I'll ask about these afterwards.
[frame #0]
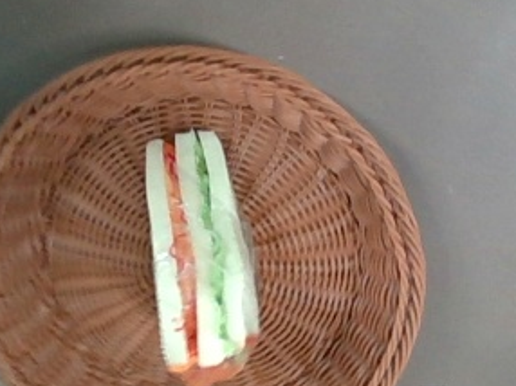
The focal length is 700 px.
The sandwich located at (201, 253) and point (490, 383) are 24 cm apart.
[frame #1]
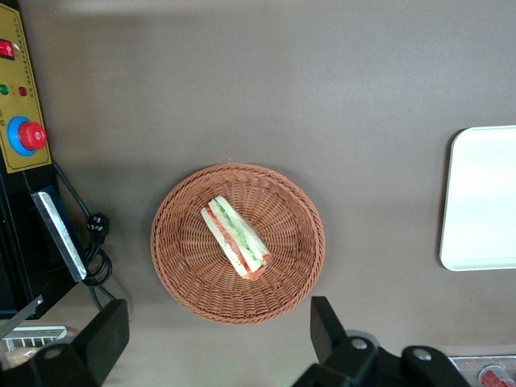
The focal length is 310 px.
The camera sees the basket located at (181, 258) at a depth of 57 cm.
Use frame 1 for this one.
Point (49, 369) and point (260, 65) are 49 cm apart.
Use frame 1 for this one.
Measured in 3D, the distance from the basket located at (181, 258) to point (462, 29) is 60 cm.
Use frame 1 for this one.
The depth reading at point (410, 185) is 55 cm.
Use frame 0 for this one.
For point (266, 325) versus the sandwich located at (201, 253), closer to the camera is the sandwich located at (201, 253).
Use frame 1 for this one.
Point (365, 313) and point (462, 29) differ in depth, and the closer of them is point (462, 29).
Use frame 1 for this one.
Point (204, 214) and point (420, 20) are 46 cm apart.
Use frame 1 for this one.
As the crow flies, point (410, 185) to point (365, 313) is 27 cm.
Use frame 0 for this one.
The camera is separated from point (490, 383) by 49 cm.
